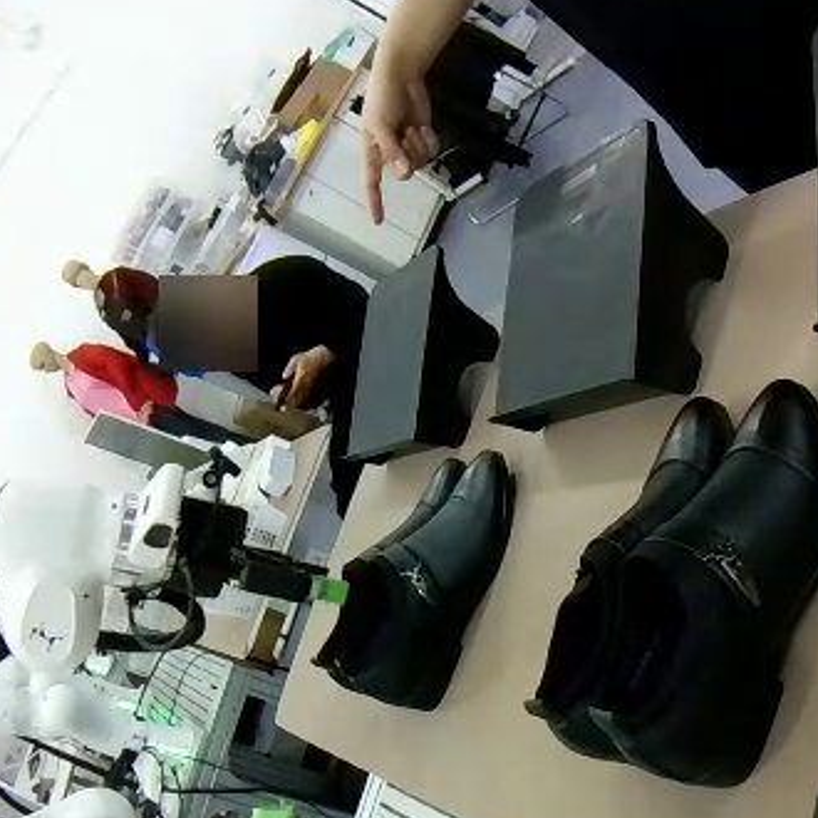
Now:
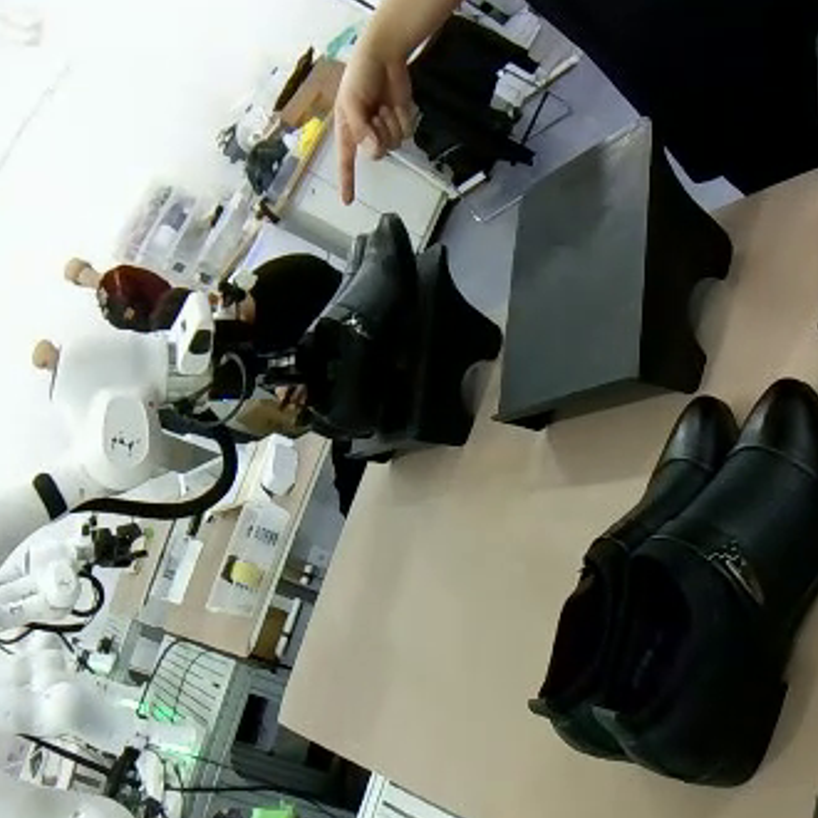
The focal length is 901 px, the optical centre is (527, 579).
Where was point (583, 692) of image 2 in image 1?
[580, 694]
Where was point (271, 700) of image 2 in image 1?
[268, 701]
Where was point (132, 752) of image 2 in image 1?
[130, 754]
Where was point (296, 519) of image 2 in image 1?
[293, 520]
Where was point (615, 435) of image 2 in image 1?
[612, 436]
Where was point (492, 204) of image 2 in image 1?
[489, 206]
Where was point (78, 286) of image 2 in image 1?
[75, 287]
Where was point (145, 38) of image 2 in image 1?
[142, 40]
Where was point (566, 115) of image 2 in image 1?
[563, 117]
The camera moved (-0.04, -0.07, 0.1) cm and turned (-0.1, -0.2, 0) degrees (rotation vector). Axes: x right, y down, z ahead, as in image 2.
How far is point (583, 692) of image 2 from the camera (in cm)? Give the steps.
In image 1: (580, 694)
Lens distortion: small
Corrected for the turn = (580, 694) rotated by (0.1, 0.2, 0) degrees = (583, 692)
Disparity in x = 583 - 583 = 0 px, too small to triangulate
Depth ≈ 52.8 cm
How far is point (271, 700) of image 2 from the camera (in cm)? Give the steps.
In image 1: (268, 701)
Lens distortion: too large to triangulate
Depth ≈ 208.0 cm
